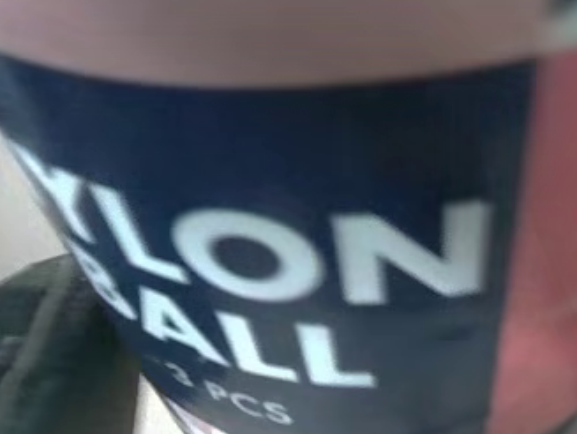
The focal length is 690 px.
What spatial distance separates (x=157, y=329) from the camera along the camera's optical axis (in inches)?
2.24

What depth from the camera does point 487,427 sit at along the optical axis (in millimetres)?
59

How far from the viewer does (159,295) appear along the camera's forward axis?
2.15 inches

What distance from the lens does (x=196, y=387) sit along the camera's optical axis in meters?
0.060

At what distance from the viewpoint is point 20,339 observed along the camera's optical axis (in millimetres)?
65

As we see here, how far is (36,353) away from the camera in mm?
63

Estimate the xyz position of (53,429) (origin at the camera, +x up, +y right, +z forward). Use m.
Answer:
(-0.018, -0.020, 0.060)

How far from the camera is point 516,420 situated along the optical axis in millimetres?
60

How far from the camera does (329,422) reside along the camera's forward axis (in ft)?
0.191

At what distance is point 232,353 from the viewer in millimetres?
56
